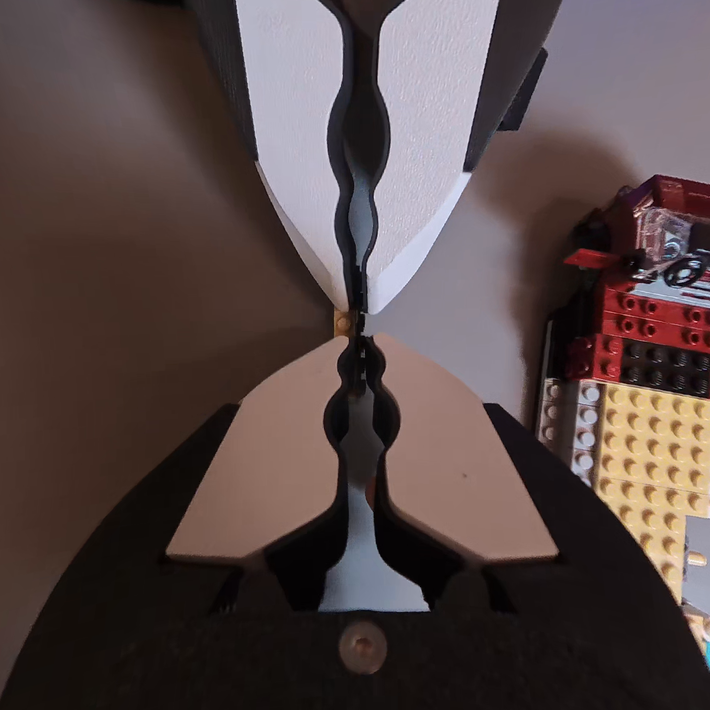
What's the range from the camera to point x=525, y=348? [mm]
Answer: 161
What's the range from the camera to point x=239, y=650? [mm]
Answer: 48
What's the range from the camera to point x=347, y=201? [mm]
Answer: 126
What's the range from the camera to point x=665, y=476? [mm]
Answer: 137
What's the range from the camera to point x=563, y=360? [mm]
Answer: 152
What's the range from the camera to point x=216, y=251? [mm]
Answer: 162
